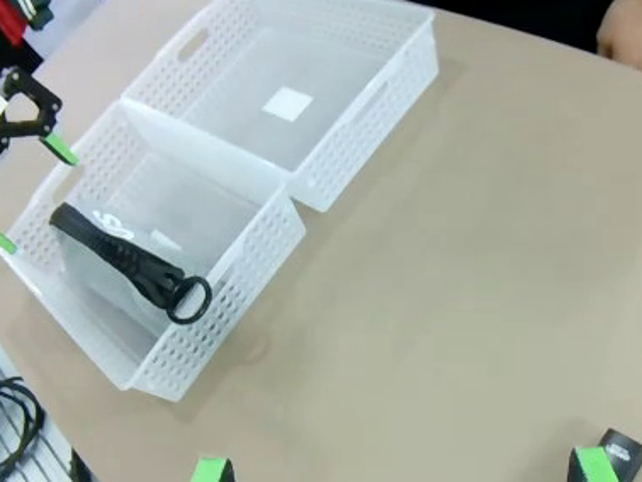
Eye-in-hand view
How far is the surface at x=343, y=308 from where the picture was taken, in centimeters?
50.5 cm
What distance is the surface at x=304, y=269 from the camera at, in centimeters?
54.0 cm
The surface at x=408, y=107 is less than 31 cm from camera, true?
no
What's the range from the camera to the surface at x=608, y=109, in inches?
20.0 in
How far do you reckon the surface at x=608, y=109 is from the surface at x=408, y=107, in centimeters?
19.1 cm
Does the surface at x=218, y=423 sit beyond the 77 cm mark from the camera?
no
